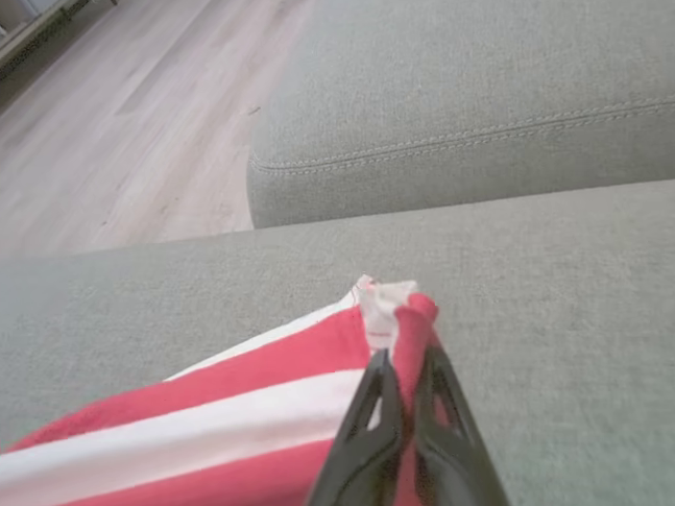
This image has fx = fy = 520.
The camera is separated from the surface at (285, 6) by 1848 millimeters.
The distance from the camera to the surface at (619, 456) comes out to 148 millimeters.
From where the picture was taken, the surface at (557, 481) is about 150 millimeters away.
The surface at (379, 249) has a depth from the camera of 279 millimeters.
Measured from the camera, the closer of the surface at (130, 226) and the surface at (85, 166) is the surface at (130, 226).
Relative to the camera, the surface at (665, 175) sits at a depth of 343 millimeters.
